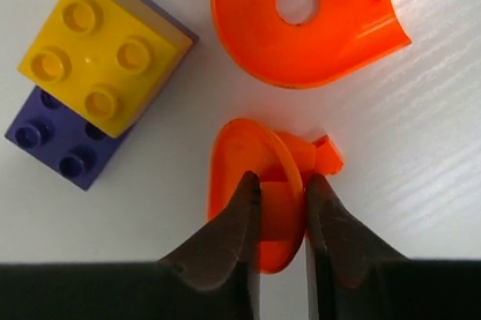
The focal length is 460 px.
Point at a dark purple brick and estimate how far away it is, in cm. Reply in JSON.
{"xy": [59, 141], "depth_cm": 14.3}
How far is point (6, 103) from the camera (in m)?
0.149
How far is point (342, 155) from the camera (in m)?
0.154
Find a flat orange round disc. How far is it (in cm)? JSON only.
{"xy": [312, 52], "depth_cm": 13.2}
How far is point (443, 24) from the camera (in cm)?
14.2
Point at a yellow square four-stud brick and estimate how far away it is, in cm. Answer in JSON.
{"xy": [105, 56], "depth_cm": 11.6}
